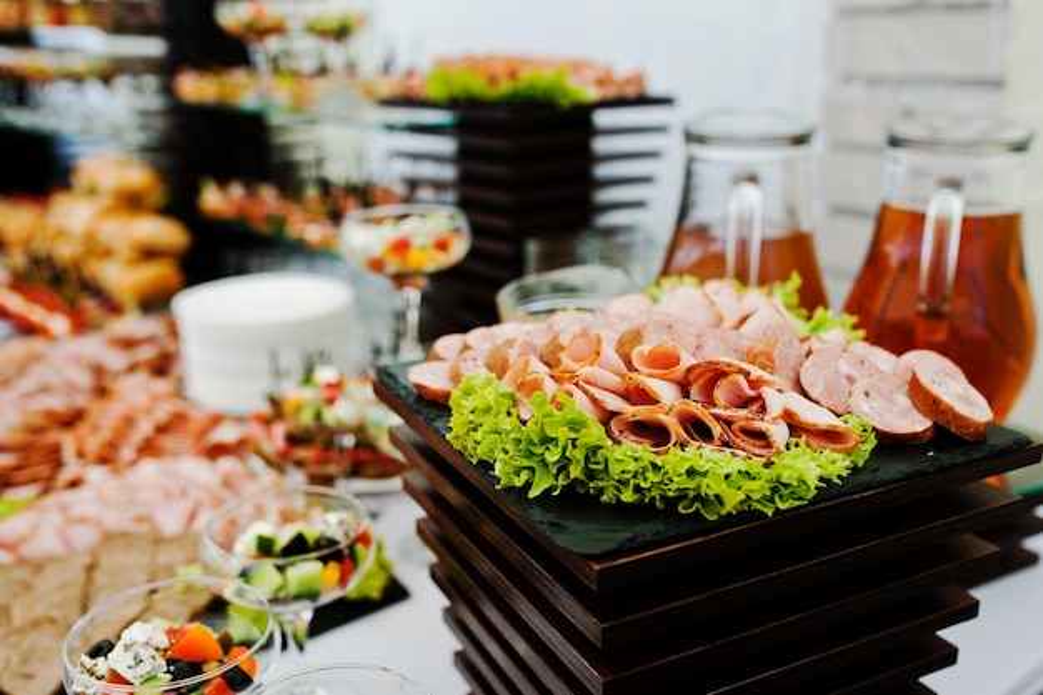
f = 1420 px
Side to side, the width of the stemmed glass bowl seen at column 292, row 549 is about 11.0 centimetres.
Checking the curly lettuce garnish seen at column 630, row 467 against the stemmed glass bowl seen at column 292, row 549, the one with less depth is the curly lettuce garnish.
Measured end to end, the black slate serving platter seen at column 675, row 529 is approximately 32.4 centimetres.
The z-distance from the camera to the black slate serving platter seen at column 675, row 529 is 71.1 centimetres.
